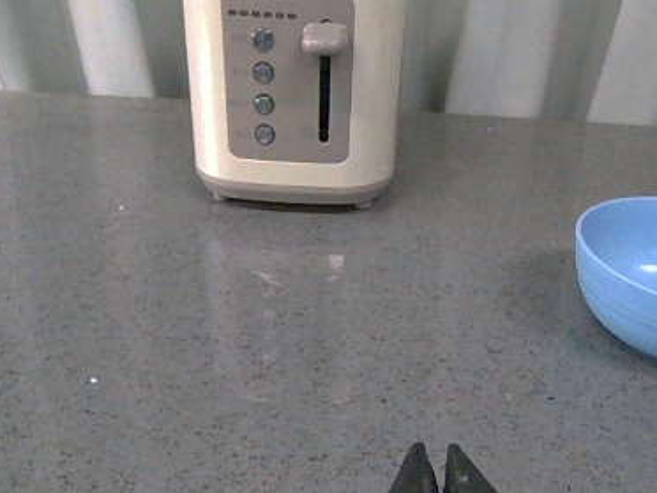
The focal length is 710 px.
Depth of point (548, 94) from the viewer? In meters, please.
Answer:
0.773 meters
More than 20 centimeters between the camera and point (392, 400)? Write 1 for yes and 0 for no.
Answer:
1
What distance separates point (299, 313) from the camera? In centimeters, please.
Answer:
41.2 centimeters
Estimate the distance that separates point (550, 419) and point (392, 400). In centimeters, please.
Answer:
7.6 centimeters
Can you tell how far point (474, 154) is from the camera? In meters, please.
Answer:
0.679 meters
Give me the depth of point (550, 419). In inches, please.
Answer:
12.9 inches
